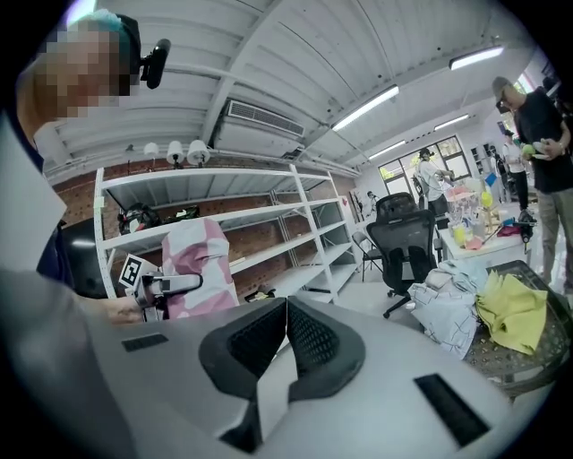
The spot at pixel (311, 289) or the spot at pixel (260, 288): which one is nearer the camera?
The spot at pixel (260, 288).

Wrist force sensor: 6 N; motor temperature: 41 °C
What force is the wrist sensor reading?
The wrist force sensor reads 6 N.

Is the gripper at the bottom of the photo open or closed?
The gripper looks closed, with its two black fingers together at the tips.

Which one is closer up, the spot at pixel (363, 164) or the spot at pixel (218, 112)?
The spot at pixel (218, 112).

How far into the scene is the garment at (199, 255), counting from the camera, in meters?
~0.23 metres.

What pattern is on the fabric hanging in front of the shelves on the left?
It has a pattern of pink and white patches.

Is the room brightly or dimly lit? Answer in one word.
Brightly

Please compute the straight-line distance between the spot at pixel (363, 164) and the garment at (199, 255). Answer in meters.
~6.21 metres.

